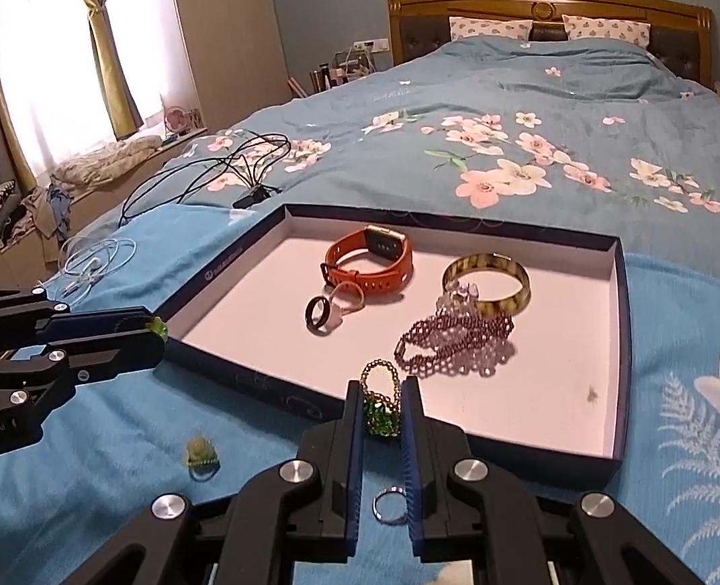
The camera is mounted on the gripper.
Give the 3D distance separating the surface at (x=78, y=346) and the surface at (x=378, y=41).
Approximately 8.6 feet

depth of the surface at (x=673, y=453)
Approximately 0.5 feet

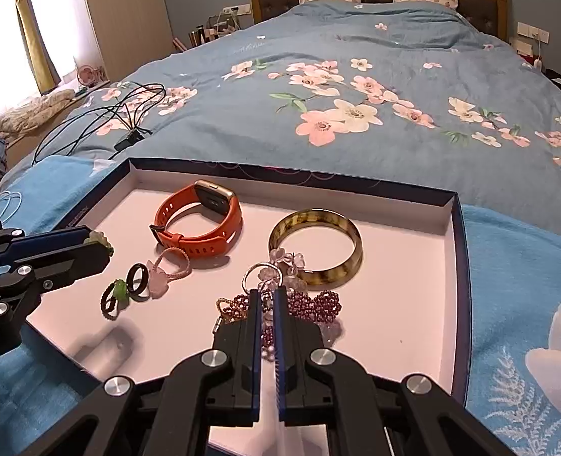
Give the 3D distance separating the surface at (x=49, y=84) and the surface at (x=474, y=239).
Approximately 8.9 feet

depth of the surface at (x=407, y=12)
Approximately 4.2 feet

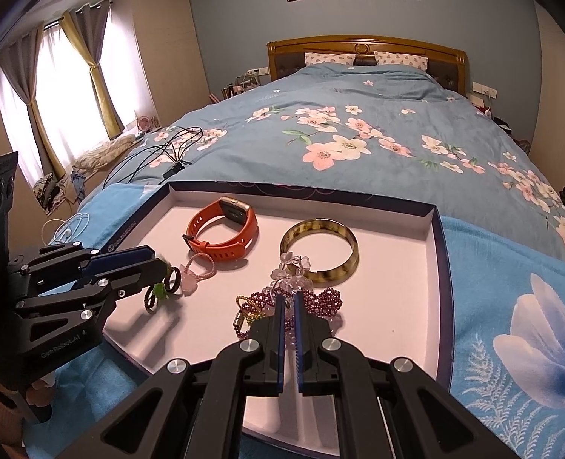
Give the 3D distance separating the surface at (x=381, y=213) and the surface at (x=118, y=320).
Approximately 0.8 feet

depth of the surface at (x=151, y=232)
Approximately 0.8 feet

